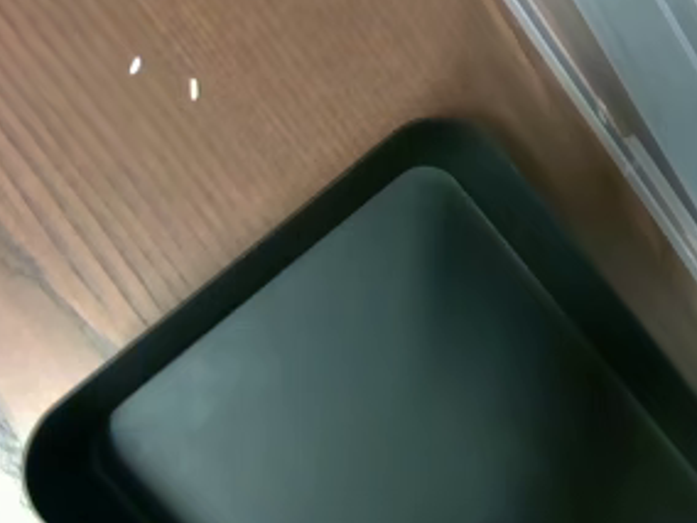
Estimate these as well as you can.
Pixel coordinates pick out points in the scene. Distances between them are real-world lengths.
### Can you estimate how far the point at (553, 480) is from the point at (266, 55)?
0.197 m.

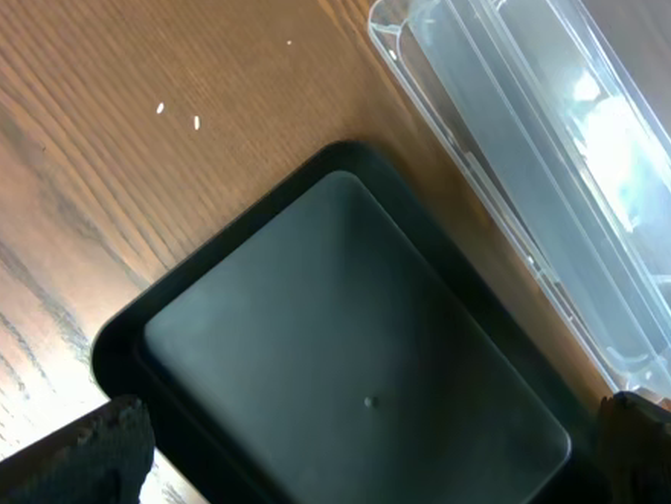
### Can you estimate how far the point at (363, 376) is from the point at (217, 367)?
0.087 m.

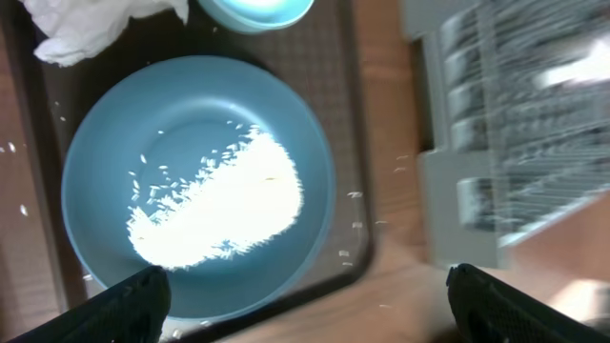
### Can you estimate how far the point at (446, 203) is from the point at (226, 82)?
0.305 m.

